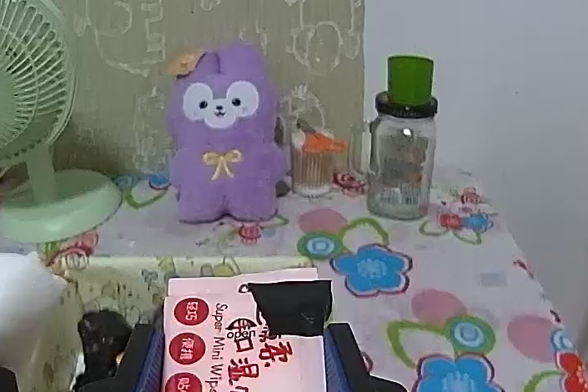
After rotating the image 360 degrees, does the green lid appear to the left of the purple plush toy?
No.

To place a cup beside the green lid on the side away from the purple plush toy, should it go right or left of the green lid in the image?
Right.

